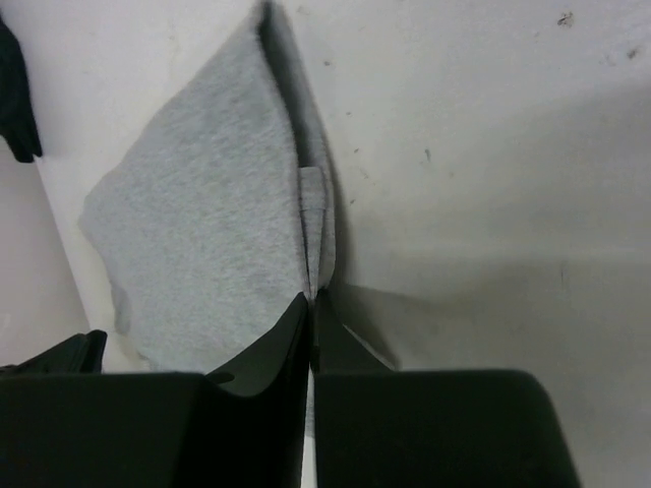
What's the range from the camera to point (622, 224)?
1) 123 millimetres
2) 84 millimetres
2)

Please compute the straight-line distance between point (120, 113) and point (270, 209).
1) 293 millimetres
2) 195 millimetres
2)

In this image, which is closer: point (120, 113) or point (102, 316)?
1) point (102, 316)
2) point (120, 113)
2)

